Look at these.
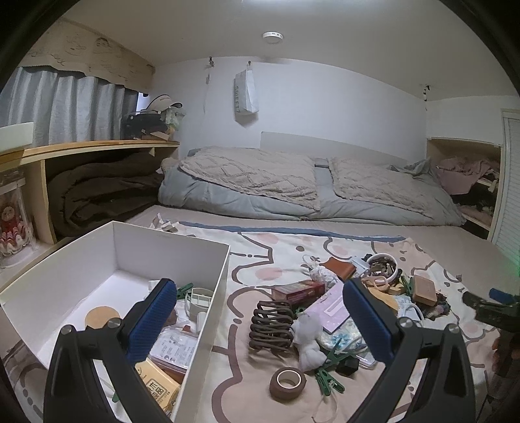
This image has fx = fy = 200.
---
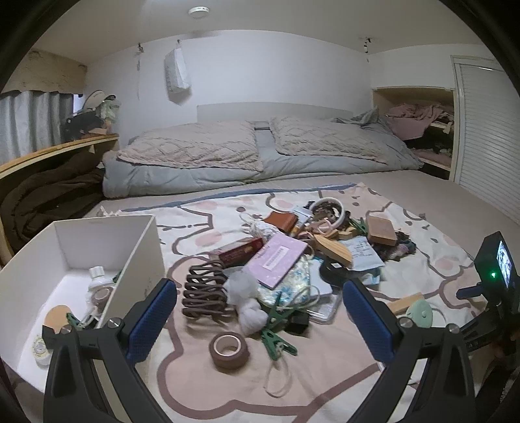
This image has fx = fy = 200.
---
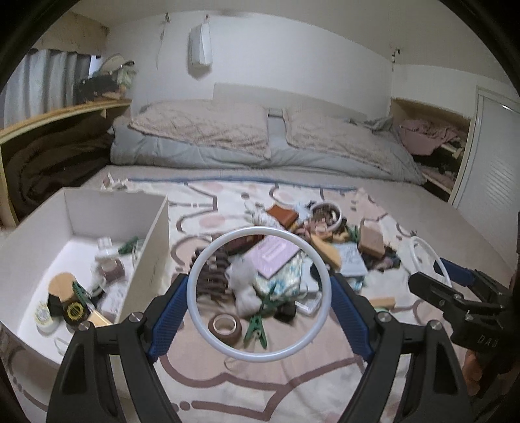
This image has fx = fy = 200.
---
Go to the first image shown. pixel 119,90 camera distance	77.7 cm
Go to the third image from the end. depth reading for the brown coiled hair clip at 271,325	25.8 cm
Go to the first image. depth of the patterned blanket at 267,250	54.9 cm
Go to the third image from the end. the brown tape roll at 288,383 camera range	18.0 cm
